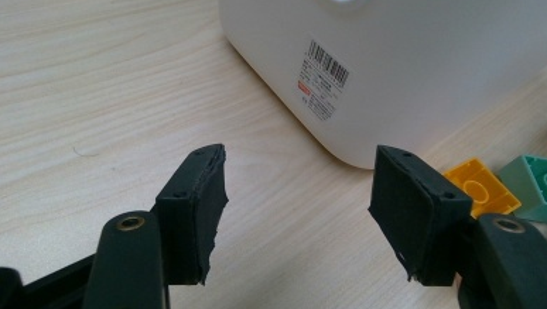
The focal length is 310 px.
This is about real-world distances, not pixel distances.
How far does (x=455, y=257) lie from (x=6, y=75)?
24.4 cm

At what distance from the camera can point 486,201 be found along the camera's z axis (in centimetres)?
15.9

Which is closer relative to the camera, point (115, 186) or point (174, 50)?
point (115, 186)

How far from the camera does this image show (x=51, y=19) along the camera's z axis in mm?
218

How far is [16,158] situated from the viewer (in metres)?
0.155

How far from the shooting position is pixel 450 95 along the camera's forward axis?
12.7 centimetres

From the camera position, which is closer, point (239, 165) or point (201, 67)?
point (239, 165)

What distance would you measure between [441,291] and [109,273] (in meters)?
0.150

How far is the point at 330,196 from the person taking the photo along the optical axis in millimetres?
167

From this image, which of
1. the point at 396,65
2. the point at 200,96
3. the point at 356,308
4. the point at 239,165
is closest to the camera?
the point at 396,65

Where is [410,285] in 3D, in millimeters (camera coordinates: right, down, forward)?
(65, 63, 146)

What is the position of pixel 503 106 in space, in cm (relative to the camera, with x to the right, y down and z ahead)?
(17.5, -3.7, 23.1)

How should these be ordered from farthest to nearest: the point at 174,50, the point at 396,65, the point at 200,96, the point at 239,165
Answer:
the point at 174,50 > the point at 200,96 > the point at 239,165 > the point at 396,65

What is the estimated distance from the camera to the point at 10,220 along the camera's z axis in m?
0.138

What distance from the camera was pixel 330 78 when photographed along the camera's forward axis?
0.138m

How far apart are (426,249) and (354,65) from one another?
7.8 centimetres

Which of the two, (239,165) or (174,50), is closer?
(239,165)

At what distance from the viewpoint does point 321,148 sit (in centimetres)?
18.4

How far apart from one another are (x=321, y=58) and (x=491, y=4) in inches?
2.49

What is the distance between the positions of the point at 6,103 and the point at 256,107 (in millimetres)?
142

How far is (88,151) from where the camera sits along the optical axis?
0.534 ft

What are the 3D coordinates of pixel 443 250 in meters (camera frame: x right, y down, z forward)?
(0.040, 0.023, 0.072)

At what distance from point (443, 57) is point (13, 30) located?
26.1cm
